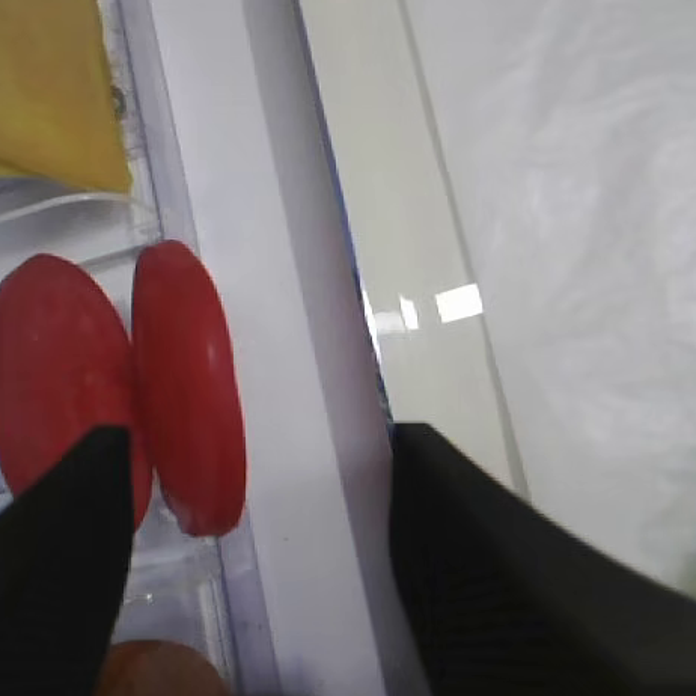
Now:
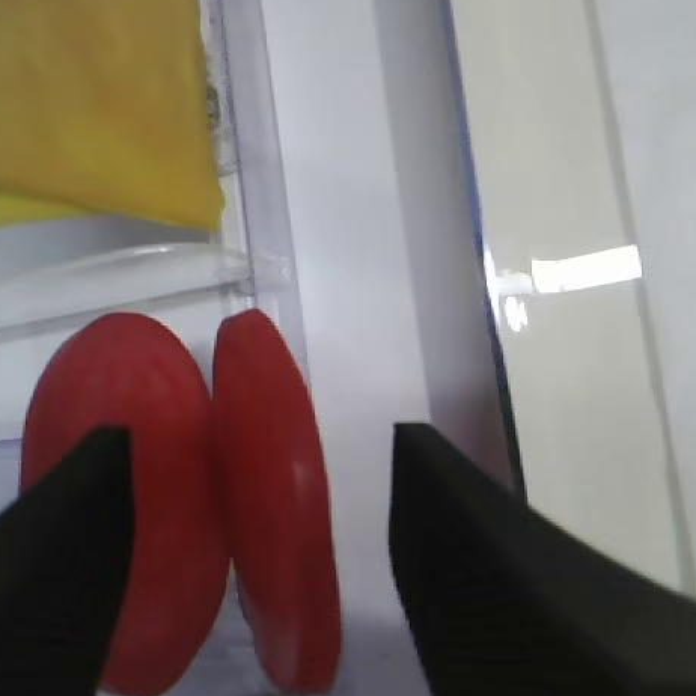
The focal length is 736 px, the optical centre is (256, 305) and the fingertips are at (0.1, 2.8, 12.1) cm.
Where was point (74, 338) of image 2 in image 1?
[10, 277]
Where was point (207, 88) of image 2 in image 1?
[111, 88]
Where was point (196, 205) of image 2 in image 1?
[108, 174]
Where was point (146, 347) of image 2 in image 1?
[72, 286]
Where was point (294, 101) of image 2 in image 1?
[186, 95]
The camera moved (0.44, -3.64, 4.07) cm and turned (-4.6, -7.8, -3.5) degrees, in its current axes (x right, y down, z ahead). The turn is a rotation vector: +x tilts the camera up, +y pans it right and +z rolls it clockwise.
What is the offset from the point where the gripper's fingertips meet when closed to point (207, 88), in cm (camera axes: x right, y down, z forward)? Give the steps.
Match in image 1: (111, 88)
Lens distortion: small
Without the rotation = (111, 88) rotated by (4.6, 7.8, 3.5) degrees = (226, 21)
Disparity in y = 21 − 88 = -67 px
Pixels from centre = 21 − 305 = -284 px
Depth = (focal length × move down − pixels from centre × move ahead) ÷ disparity = (736 × (-3.64) − (-284) × 4.07) ÷ (-67) = (-2679.04 − (-1155.88)) ÷ (-67) = -1523.16 ÷ (-67) = 22.7 cm
Right of the camera = (x − centre x) × depth ÷ focal length = (207 − 256) × 22.7 ÷ 736 = -1.5 cm
Down from the camera = (y − centre y) × depth ÷ focal length = (88 − 305) × 22.7 ÷ 736 = -6.7 cm
From the fingertips = (right, down, depth) − fingertips = (-1.5, -6.7, 22.7) − (0.1, 2.8, 12.1) = (-1.6, -9.5, 10.6) cm
Would the fingertips close on that exact spot? no
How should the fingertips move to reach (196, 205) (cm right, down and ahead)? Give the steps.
Match in image 1: (108, 174)
Lens distortion: small
Without the rotation = (108, 174) rotated by (4.6, 7.8, 3.5) degrees = (218, 109)
Disparity in y = 109 − 205 = -96 px
Pixels from centre = 109 − 305 = -196 px
Depth = (focal length × move down − pixels from centre × move ahead) ÷ disparity = (736 × (-3.64) − (-196) × 4.07) ÷ (-96) = (-2679.04 − (-797.72)) ÷ (-96) = -1881.32 ÷ (-96) = 19.6 cm
Right of the camera = (x − centre x) × depth ÷ focal length = (196 − 256) × 19.6 ÷ 736 = -1.6 cm
Down from the camera = (y − centre y) × depth ÷ focal length = (205 − 305) × 19.6 ÷ 736 = -2.7 cm
From the fingertips = (right, down, depth) − fingertips = (-1.6, -2.7, 19.6) − (0.1, 2.8, 12.1) = (-1.7, -5.5, 7.5) cm
Would the fingertips close on that exact spot? no
